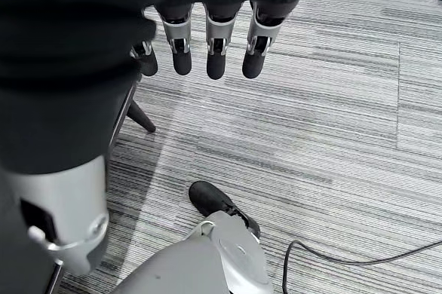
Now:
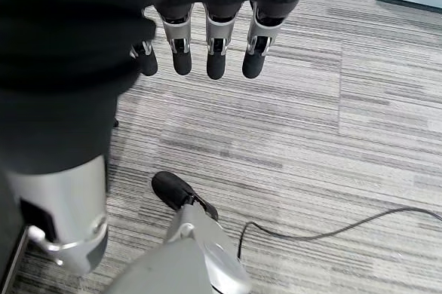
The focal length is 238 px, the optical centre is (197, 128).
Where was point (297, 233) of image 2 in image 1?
[348, 257]
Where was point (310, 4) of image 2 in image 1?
[362, 4]
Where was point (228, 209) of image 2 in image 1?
[270, 226]
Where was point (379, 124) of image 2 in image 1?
out of view
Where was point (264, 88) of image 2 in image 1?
[310, 95]
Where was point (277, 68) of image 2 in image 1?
[325, 74]
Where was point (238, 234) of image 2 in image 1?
[281, 253]
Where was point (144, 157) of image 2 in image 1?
[180, 165]
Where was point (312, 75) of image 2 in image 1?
[366, 81]
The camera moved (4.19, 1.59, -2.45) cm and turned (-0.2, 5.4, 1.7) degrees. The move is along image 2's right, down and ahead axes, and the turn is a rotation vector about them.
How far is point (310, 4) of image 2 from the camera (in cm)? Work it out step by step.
In image 1: (362, 4)
Lens distortion: small
Without the rotation = (362, 4) rotated by (0.2, -5.4, -1.7) degrees = (328, 6)
Shift in x = 328 - 310 = 18 px
Pixels from centre = 328 - 197 = 131 px
Depth = (focal length · move right - pixels from centre · move ahead) / shift = (238 · 4.19 - 131 · (-2.45)) / 18 = (997.22 - (-320.95)) / 18 = 1318.17 / 18 = 73.2 cm
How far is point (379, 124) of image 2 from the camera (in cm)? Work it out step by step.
In image 1: out of view, so can't triangulate
Depth by eye ≈ 59.5 cm
